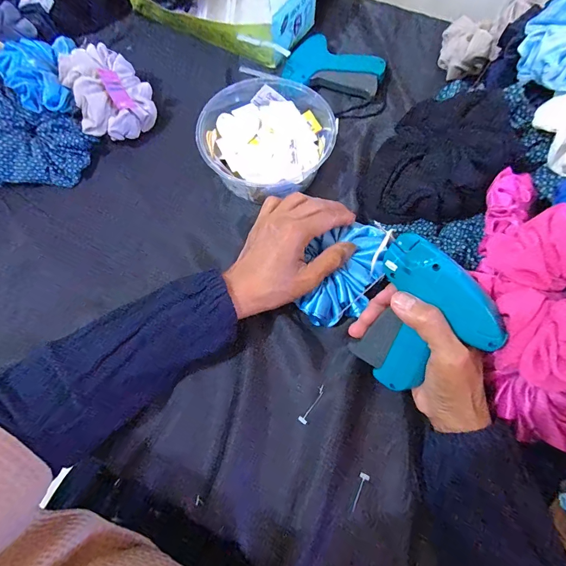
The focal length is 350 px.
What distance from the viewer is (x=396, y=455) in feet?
1.006

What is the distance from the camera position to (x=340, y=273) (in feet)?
1.121

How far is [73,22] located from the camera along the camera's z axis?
48.6 centimetres

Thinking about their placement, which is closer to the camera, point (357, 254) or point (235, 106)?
point (357, 254)

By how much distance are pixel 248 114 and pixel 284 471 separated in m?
0.368

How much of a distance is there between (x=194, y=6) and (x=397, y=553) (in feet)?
2.165

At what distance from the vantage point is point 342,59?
18.01 inches

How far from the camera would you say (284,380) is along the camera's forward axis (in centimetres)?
32.8

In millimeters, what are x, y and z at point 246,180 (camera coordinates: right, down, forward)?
(-38, -106, 367)

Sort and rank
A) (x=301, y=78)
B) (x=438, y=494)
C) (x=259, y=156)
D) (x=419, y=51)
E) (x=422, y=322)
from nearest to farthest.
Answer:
(x=422, y=322) < (x=438, y=494) < (x=259, y=156) < (x=301, y=78) < (x=419, y=51)

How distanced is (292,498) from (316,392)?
0.088m

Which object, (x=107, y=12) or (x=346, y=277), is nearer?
(x=346, y=277)

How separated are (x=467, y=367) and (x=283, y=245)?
17.0 centimetres

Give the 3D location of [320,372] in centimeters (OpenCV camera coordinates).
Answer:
(3.5, 8.4, 32.9)

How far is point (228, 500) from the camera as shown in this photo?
0.292 m

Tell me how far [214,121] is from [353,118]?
0.586 feet

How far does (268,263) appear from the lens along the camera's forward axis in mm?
309

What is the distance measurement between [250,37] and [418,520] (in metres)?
0.544

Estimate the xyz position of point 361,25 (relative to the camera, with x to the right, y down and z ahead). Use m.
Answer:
(0.114, -0.376, 0.518)

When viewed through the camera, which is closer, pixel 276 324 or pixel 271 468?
pixel 271 468

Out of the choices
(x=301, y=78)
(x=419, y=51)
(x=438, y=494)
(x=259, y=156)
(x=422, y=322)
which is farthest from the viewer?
(x=419, y=51)

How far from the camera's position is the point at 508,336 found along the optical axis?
249 millimetres

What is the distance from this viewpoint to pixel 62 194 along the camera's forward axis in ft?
1.348
